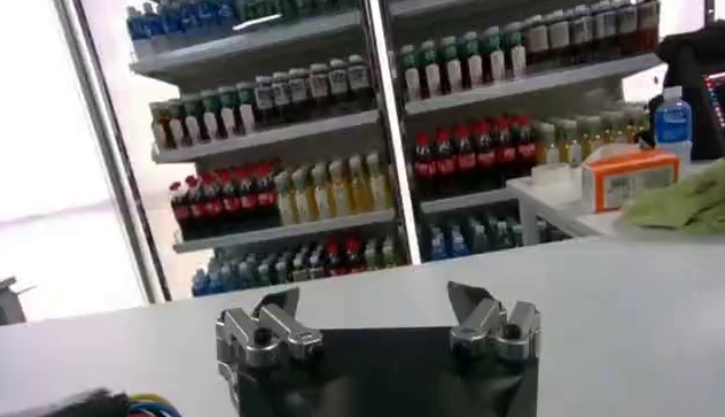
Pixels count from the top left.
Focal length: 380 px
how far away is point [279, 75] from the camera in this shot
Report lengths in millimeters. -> 1410 mm
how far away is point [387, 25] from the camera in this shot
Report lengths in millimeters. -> 1197 mm
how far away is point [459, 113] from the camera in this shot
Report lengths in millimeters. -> 1570 mm
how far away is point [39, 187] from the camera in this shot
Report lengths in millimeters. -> 2232 mm
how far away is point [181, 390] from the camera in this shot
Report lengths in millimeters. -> 422 mm
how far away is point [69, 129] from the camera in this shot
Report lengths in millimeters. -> 2144 mm
